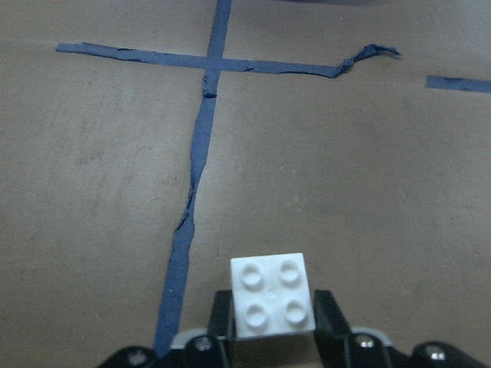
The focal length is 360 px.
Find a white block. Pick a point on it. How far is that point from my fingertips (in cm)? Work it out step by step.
Where the fingertips would meet: pixel (273, 312), depth ~ 16.0 cm
White block: pixel (270, 284), depth ~ 14.8 cm
Ahead = object depth - fingertip depth = 14.8 - 16.0 = -1.2 cm
Right of the fingertips ~ -0.2 cm
Down from the fingertips ~ -1.6 cm
Total distance = sqrt(ahead**2 + right**2 + down**2) = sqrt((-1.2)**2 + (-0.2)**2 + (-1.6)**2) = 2.0 cm
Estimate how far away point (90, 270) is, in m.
0.17
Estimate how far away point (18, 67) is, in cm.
22.4
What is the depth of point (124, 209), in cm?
18.4
